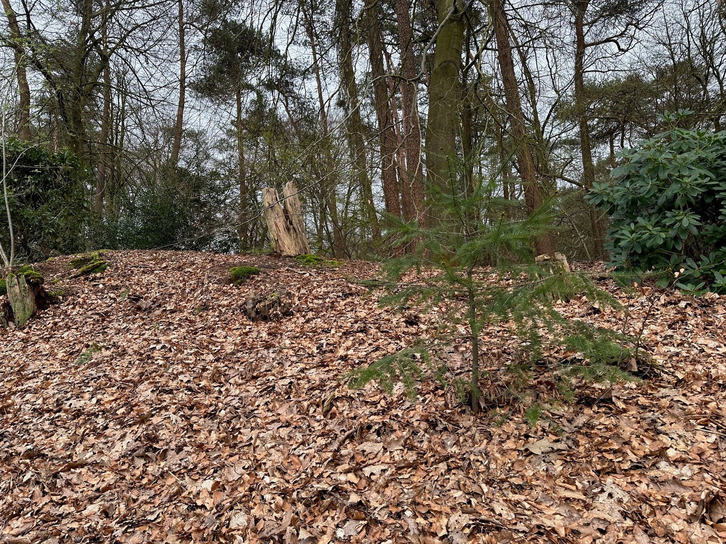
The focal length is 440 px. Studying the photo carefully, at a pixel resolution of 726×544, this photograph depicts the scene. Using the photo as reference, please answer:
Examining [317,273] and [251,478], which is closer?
[251,478]

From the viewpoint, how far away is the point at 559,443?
2.59 m

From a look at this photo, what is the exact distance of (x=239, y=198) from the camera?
36.6 feet

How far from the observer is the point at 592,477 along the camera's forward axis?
7.56ft

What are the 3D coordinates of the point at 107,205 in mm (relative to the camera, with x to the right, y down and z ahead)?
(-6012, -1566, 10469)

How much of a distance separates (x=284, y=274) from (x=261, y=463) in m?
3.53

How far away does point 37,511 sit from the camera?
283 cm

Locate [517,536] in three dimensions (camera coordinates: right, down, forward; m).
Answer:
(0.72, 1.24, 2.07)

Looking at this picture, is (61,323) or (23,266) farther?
(23,266)

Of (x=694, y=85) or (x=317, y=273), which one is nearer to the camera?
(x=317, y=273)

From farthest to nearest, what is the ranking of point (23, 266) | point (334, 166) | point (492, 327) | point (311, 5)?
point (23, 266) → point (311, 5) → point (334, 166) → point (492, 327)

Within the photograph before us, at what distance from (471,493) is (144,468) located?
86.6 inches

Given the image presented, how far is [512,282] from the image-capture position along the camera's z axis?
2.63m

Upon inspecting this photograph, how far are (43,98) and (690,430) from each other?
11120mm

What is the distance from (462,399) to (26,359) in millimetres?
4677

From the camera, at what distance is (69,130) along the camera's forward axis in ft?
29.9

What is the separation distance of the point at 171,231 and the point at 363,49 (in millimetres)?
5306

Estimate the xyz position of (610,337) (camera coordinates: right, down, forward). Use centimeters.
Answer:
(140, 37, 252)

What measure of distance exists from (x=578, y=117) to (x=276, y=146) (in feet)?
19.0

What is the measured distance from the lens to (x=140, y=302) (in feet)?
18.8

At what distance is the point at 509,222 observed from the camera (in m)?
2.41

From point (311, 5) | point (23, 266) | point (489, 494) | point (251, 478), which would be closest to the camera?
point (489, 494)

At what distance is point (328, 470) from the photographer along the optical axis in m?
2.76
